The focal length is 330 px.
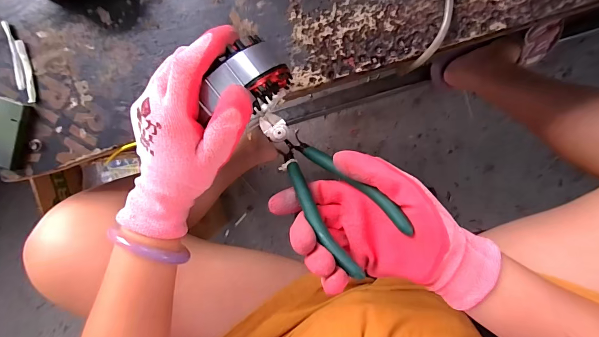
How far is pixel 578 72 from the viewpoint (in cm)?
78.5

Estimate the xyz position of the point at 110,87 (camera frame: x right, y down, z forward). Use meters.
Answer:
(-0.184, -0.079, 0.325)

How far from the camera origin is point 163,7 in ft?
1.038

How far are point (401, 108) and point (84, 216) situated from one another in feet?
2.345

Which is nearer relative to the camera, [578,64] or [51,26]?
[51,26]

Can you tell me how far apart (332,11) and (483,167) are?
2.270ft

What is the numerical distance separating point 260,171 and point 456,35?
0.662m

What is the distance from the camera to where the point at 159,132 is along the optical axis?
230mm

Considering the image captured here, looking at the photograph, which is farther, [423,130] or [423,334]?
[423,130]

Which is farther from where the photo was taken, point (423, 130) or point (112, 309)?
point (423, 130)

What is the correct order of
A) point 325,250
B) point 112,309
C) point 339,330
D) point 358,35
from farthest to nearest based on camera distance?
point 339,330
point 358,35
point 112,309
point 325,250

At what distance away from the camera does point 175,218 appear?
10.46 inches

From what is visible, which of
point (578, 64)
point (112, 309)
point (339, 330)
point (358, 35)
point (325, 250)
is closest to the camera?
point (325, 250)

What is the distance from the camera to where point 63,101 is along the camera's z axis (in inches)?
13.03

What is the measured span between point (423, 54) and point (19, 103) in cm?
38.8

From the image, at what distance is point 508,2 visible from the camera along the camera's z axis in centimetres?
28.7

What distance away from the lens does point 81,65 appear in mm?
327

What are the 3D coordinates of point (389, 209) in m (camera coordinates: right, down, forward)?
(0.064, 0.030, 0.237)

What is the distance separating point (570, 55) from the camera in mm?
770

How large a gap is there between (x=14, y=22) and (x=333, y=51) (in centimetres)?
31.4

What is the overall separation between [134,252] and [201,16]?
0.219m

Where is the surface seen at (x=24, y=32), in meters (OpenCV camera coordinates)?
(-0.270, -0.134, 0.327)

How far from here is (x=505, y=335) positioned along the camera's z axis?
0.254 metres
